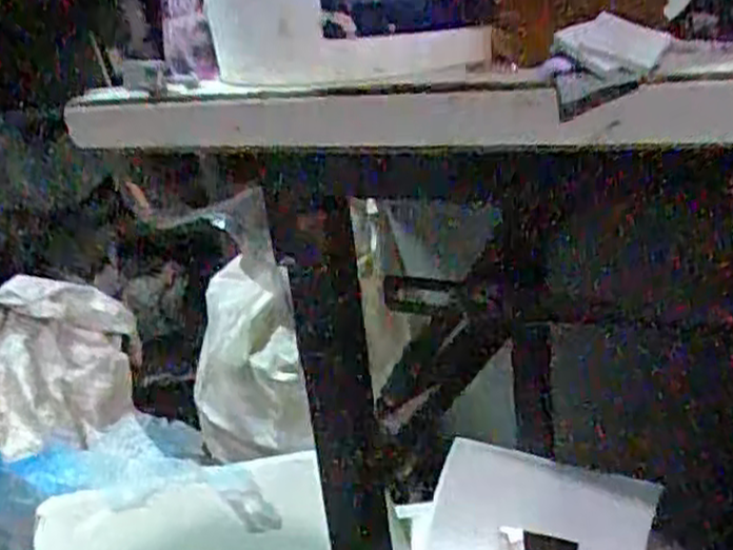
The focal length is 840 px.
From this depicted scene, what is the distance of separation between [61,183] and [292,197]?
1.215 m

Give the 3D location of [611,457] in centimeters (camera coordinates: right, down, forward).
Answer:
(22.6, 16.9, 77.5)

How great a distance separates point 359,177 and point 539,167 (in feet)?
0.281

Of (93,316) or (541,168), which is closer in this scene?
(541,168)

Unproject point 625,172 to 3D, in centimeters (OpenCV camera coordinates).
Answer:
(12.4, -4.9, 40.4)

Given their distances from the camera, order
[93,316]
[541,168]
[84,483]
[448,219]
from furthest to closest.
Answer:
[93,316] → [84,483] → [448,219] → [541,168]

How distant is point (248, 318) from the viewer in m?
1.026

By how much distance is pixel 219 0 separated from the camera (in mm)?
416

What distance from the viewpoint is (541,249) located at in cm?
50.8

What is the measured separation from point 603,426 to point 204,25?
48.7 cm

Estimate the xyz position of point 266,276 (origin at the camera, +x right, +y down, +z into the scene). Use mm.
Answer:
(-114, 2, 962)

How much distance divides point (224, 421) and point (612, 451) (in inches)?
17.91

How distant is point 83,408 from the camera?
1.118 meters

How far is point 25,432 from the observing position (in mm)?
1138

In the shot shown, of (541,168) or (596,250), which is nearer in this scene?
(541,168)

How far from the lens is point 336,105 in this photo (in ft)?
1.280

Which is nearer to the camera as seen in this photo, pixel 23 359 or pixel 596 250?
pixel 596 250

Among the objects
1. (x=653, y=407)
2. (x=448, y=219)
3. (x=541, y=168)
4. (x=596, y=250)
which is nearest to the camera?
(x=541, y=168)

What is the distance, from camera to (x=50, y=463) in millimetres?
788

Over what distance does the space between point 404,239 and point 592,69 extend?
174 millimetres

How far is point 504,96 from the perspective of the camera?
0.352 meters

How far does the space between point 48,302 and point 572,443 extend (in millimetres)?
716

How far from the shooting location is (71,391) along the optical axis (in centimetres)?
115.4
